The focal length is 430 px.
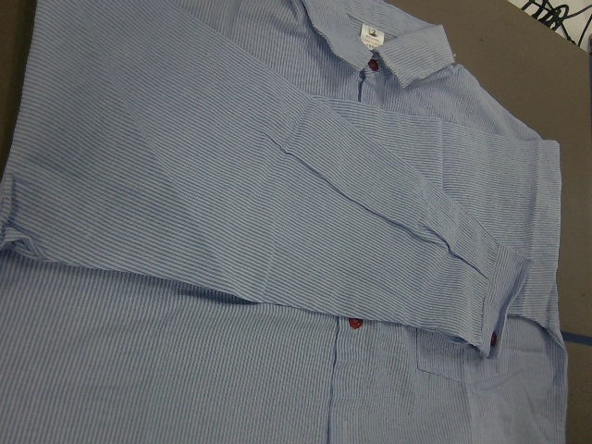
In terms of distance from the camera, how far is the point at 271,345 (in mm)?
317

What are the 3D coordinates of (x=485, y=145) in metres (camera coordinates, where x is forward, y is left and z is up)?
(0.469, -0.206, 0.086)

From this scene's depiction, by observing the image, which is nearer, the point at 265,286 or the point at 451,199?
the point at 265,286

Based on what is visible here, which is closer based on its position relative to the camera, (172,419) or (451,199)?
(172,419)

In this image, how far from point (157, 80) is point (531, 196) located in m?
0.41

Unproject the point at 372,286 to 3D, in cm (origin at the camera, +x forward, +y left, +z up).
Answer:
(36.3, -6.4, -5.2)

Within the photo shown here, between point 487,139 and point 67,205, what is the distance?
0.42 metres

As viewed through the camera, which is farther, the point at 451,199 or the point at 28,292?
the point at 451,199

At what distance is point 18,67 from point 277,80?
0.18m

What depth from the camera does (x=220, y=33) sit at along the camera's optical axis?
345mm

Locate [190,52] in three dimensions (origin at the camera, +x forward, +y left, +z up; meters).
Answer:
(0.332, 0.082, 0.133)

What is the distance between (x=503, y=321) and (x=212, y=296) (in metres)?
0.29

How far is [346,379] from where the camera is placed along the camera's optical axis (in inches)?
13.35

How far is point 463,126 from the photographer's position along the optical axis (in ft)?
1.50

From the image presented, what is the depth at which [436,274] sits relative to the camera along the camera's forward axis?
402 millimetres

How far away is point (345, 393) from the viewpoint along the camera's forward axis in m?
0.34

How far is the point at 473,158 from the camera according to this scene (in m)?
0.46

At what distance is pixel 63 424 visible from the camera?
0.25m

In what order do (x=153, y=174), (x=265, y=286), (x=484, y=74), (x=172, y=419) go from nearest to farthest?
(x=172, y=419) < (x=153, y=174) < (x=265, y=286) < (x=484, y=74)

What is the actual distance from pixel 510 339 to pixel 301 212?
257 mm

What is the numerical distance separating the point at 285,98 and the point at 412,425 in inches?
11.55

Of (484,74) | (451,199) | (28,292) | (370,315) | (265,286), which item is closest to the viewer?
(28,292)

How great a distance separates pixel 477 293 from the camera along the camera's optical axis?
416 millimetres
